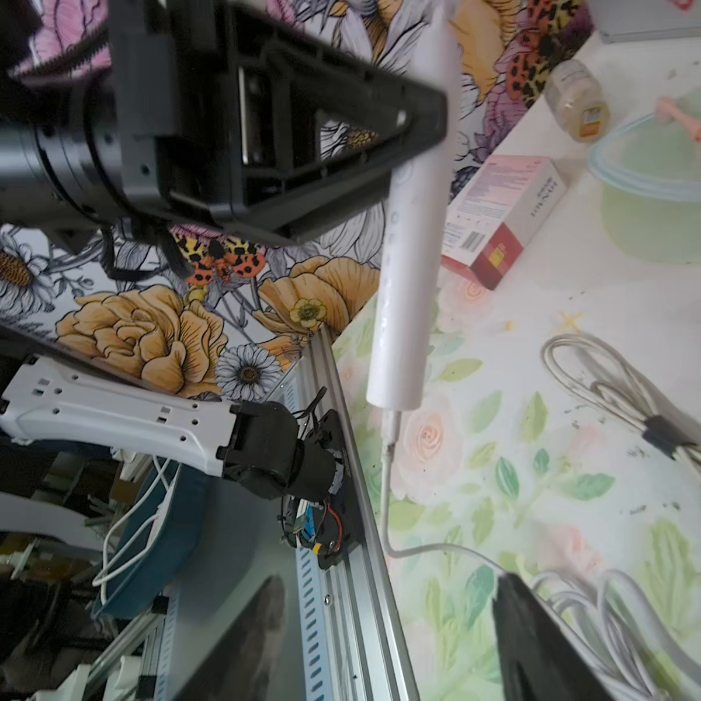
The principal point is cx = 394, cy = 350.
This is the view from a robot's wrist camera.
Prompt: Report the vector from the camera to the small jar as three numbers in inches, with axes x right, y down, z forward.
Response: 7.6, -10.6, 16.2

